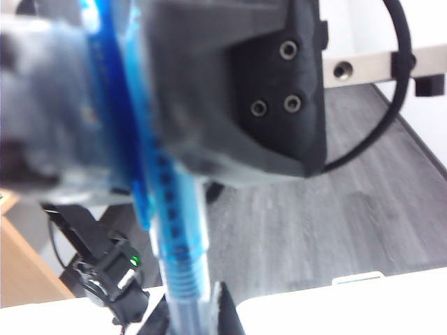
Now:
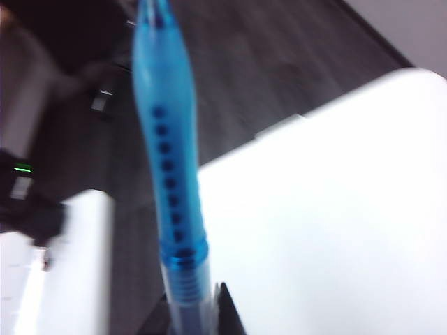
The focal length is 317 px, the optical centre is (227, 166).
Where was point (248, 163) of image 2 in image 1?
[320, 305]
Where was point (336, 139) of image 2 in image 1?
[416, 311]
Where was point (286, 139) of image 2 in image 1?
[363, 293]
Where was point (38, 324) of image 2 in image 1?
out of view
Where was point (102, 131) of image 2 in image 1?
hidden
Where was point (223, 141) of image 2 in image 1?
[283, 252]
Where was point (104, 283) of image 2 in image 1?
out of view
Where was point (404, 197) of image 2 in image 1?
out of view
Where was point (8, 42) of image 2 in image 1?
hidden
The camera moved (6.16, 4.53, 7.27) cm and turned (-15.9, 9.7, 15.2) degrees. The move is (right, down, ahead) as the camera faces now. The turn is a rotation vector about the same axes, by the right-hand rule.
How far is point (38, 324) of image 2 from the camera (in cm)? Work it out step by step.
Match in image 1: out of view, so can't triangulate
Depth by eye ≈ 42.7 cm
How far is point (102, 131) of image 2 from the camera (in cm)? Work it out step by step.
Match in image 1: hidden, so can't triangulate
Depth by eye ≈ 187.3 cm
